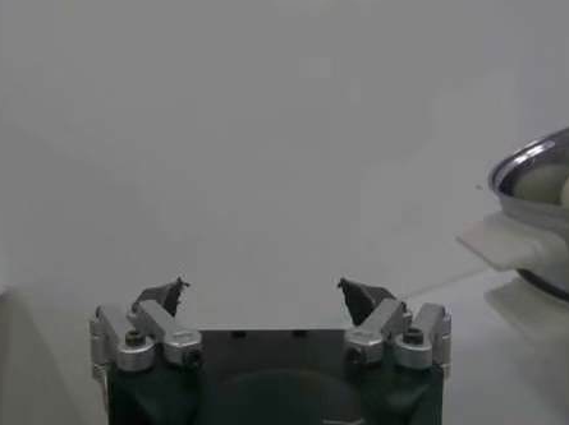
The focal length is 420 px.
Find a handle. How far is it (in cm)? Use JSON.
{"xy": [512, 244], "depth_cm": 30.9}
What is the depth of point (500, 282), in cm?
62.2
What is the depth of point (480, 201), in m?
0.66
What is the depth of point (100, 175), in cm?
66.3
